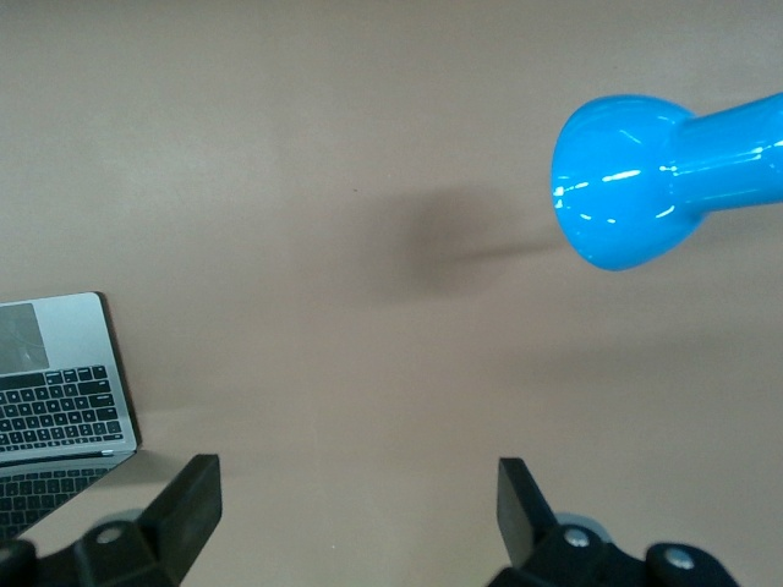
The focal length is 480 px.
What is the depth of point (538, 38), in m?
0.504
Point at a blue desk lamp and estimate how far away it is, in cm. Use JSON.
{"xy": [642, 168], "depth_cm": 27.5}
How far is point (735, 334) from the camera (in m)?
0.554
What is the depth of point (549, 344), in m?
0.566
